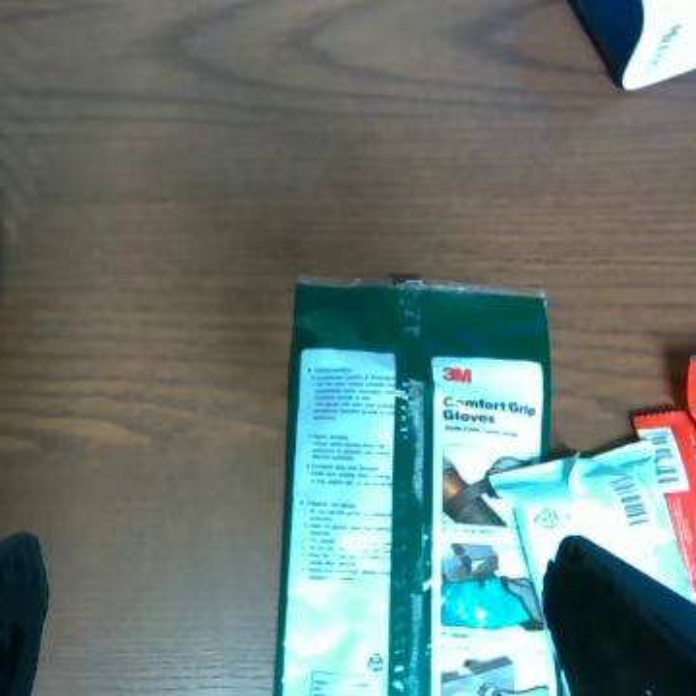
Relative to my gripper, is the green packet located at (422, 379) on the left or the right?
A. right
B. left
A.
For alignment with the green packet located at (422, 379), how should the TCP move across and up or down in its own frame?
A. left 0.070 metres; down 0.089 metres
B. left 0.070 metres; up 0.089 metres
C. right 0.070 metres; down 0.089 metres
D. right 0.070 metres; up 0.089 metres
C.
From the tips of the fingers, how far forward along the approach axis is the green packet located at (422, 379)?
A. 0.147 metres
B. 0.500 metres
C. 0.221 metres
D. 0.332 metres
C.
